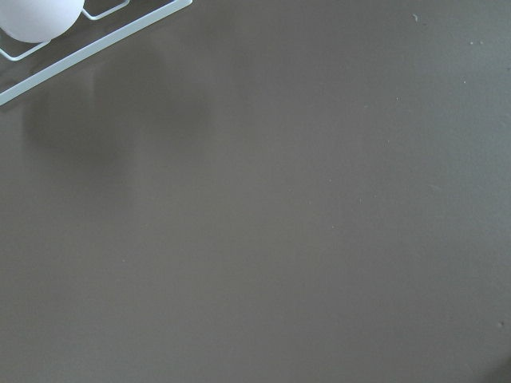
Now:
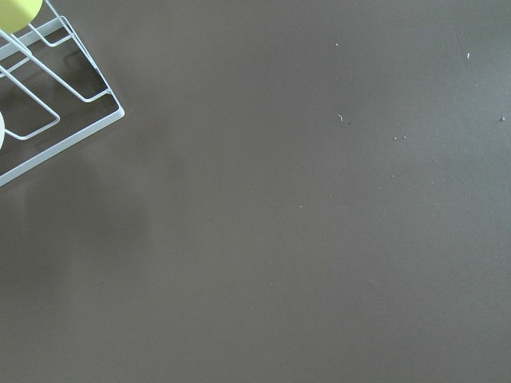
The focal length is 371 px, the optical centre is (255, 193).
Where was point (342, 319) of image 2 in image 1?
[397, 218]
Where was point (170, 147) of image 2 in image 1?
[237, 37]
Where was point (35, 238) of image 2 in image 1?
[104, 117]
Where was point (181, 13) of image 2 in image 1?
out of view
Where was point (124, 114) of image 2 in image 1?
[192, 1]
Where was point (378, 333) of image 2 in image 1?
[432, 234]
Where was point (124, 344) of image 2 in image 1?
[185, 222]
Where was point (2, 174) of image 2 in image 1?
[73, 53]
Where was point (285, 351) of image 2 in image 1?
[338, 242]
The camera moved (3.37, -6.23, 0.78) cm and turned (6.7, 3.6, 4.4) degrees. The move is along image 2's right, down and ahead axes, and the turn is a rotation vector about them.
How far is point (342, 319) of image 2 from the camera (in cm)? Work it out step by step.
In image 1: (397, 218)
Lens distortion: small
Corrected for the turn = (397, 218) rotated by (-6.7, -3.6, -4.4) degrees = (376, 251)
Shift in y = 251 - 319 = -68 px
Pixels from centre = 251 - 193 = 58 px
Depth = (focal length × move down - pixels from centre × move ahead) / shift = (371 × (-6.23) - 58 × 0.78) / (-68) = (-2311.33 - 45.24) / (-68) = -2356.57 / (-68) = 34.7 cm
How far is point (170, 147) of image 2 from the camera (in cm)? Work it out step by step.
In image 1: (237, 37)
Lens distortion: small
Corrected for the turn = (237, 37) rotated by (-6.7, -3.6, -4.4) degrees = (205, 88)
Shift in y = 88 - 147 = -59 px
Pixels from centre = 88 - 193 = -105 px
Depth = (focal length × move down - pixels from centre × move ahead) / shift = (371 × (-6.23) - (-105) × 0.78) / (-59) = (-2311.33 - (-81.9)) / (-59) = -2229.43 / (-59) = 37.8 cm
